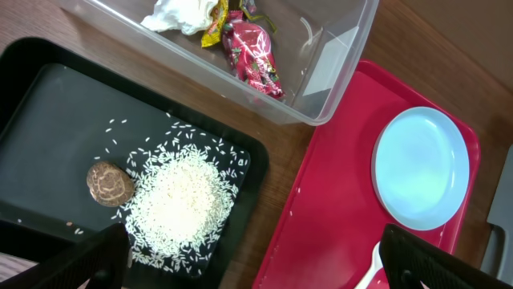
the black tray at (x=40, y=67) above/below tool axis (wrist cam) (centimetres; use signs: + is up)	+3
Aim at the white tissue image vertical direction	up
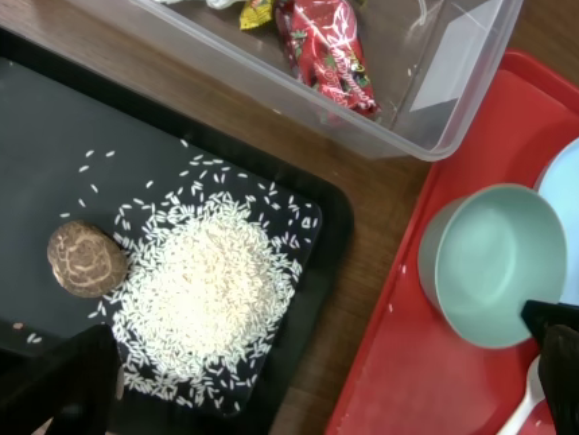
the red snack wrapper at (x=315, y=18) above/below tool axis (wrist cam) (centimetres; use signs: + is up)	+5
